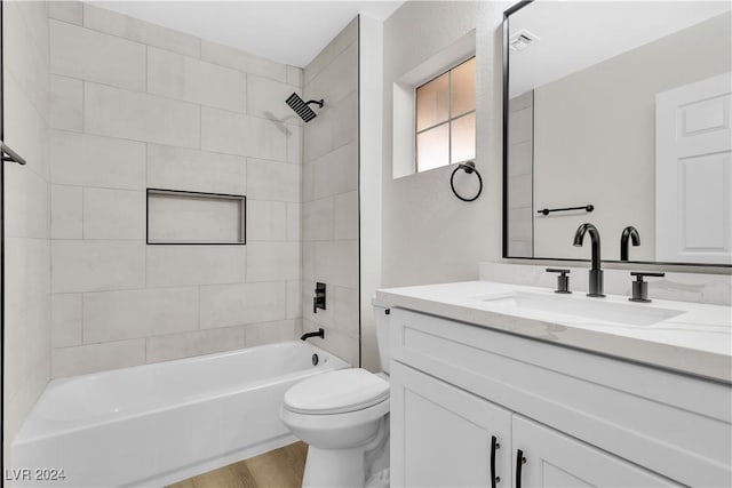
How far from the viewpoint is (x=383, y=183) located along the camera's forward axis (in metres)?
2.27

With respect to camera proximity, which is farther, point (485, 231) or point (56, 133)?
point (56, 133)

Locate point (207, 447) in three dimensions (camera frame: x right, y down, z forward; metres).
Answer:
(-0.77, 0.99, 1.80)

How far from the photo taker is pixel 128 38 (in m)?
2.23

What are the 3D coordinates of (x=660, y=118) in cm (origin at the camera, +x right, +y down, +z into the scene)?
(87, -37, 110)

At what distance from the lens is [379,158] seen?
2271 mm

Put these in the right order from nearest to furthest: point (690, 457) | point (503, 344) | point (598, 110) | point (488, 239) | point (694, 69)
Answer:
point (690, 457), point (503, 344), point (694, 69), point (598, 110), point (488, 239)

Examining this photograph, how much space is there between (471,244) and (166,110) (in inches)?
80.0

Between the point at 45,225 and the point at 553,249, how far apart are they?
239 cm

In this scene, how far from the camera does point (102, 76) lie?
7.07ft

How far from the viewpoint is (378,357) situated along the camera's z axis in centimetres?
224

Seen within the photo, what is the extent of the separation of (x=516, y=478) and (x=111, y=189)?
241 centimetres

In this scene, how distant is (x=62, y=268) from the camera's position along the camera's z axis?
204 cm

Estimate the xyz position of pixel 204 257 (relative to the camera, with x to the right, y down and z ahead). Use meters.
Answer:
(-1.07, 0.09, 2.46)

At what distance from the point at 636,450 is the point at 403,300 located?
0.65m

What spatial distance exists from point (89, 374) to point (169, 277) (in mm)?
665

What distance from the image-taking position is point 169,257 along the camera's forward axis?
2.35 metres

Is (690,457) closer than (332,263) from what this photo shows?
Yes

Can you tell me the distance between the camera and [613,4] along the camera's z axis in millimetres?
1220

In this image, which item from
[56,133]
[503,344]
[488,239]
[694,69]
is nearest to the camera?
[503,344]

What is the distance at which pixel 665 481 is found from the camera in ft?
2.06

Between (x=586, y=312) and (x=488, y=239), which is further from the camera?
(x=488, y=239)

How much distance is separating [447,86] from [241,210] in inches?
62.1
